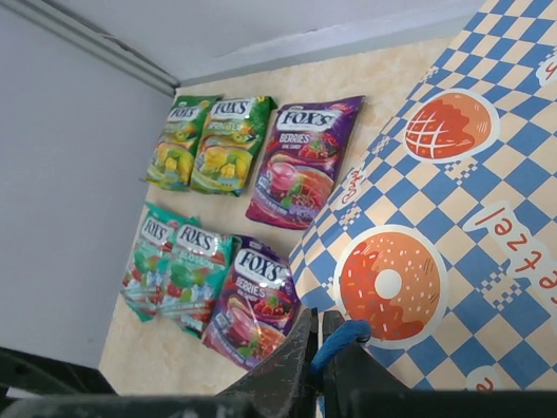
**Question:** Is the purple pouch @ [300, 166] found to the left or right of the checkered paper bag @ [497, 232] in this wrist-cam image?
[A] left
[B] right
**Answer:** A

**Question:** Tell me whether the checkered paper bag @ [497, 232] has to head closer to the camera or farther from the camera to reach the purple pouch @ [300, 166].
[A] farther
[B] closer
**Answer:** A

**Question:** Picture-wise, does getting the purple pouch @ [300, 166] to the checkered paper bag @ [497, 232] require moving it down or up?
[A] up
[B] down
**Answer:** B

